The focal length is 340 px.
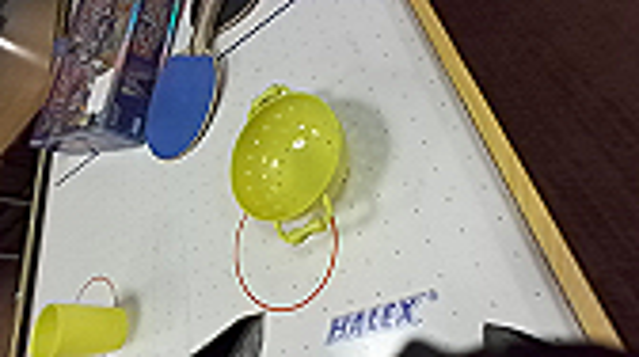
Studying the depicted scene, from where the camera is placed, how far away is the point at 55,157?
2.360 ft

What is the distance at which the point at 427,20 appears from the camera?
0.289 m

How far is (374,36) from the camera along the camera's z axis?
13.23 inches

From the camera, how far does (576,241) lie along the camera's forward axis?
816mm

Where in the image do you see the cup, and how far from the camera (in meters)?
(81, 332), 0.382 meters

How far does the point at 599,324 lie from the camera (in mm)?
179

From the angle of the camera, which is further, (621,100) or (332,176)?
(621,100)

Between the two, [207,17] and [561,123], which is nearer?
[207,17]

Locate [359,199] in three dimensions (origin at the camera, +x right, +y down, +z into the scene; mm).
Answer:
(35, 18, 298)

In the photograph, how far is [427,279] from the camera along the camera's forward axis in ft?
0.815

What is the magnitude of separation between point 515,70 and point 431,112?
35.84 inches

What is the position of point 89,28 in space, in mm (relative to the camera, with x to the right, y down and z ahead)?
(-414, -272, 618)

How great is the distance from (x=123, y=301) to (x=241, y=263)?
211mm

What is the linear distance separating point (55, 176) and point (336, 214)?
2.192 ft

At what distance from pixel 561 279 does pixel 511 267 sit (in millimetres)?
31

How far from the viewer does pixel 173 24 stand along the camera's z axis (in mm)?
563

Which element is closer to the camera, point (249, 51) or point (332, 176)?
point (332, 176)

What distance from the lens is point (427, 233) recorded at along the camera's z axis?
0.845ft

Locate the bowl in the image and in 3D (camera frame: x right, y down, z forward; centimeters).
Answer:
(283,165), at (-3.5, -1.3, 34.4)

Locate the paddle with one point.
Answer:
[180, 100]
